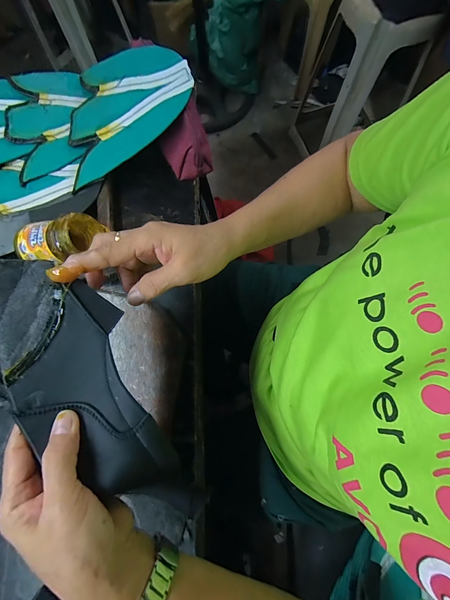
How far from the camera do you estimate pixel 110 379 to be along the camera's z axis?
8.62 inches

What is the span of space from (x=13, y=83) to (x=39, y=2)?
1288mm

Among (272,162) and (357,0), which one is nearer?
(357,0)

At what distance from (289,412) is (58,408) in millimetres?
234

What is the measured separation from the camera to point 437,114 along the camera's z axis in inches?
7.99

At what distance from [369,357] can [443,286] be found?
77mm

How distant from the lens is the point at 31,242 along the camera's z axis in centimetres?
33.5

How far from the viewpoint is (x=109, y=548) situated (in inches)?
7.18

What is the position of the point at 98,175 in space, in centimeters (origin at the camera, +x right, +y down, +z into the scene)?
(-17.9, -17.6, 39.7)

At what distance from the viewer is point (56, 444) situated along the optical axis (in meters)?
0.19

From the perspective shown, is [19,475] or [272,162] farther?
[272,162]

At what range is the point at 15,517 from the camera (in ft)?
0.60

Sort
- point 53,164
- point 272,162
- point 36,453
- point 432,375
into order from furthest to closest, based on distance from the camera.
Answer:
point 272,162, point 53,164, point 36,453, point 432,375

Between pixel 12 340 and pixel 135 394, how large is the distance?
0.16 meters

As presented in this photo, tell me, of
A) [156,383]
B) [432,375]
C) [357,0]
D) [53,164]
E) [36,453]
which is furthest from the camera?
[357,0]

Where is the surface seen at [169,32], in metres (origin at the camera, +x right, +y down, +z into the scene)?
(-0.238, -1.146, 1.208)

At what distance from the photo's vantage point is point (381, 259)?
21.7cm

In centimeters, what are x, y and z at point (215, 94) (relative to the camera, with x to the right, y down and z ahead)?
(-4.3, -96.0, 131.6)

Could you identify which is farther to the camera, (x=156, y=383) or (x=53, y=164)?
(x=53, y=164)

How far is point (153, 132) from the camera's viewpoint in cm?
38.5

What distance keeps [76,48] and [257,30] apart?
2.485 feet

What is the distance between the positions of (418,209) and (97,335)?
263mm

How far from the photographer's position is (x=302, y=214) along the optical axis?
1.038ft
